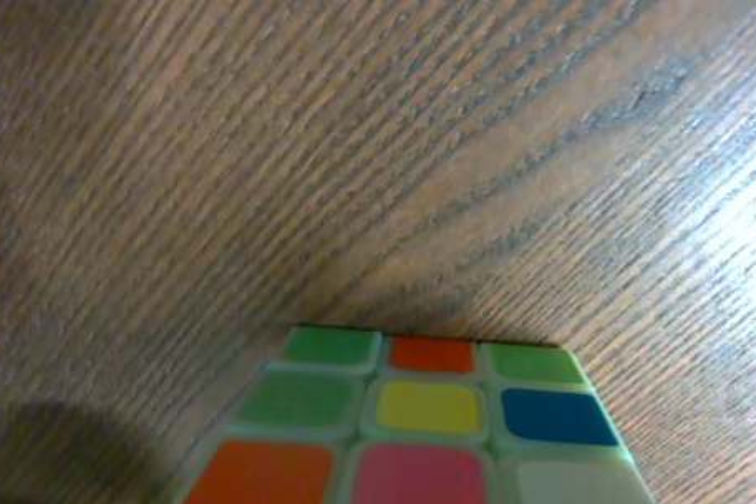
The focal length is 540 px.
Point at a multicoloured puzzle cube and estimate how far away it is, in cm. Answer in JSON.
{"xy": [420, 471], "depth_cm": 6.9}
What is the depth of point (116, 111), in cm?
9.9
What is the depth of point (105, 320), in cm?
11.2
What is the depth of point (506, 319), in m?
0.107
